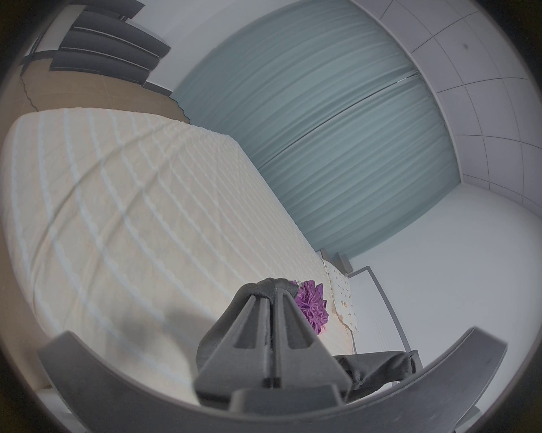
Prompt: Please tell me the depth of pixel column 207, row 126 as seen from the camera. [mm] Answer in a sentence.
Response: From the viewpoint of this photo, pixel column 207, row 126 is 1540 millimeters away.

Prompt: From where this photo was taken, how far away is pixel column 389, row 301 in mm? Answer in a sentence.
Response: The z-distance from the camera to pixel column 389, row 301 is 1030 millimeters.

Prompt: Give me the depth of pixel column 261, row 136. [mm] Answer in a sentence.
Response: The depth of pixel column 261, row 136 is 1501 millimeters.

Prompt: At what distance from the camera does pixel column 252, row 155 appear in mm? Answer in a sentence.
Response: Pixel column 252, row 155 is at a depth of 1594 millimeters.

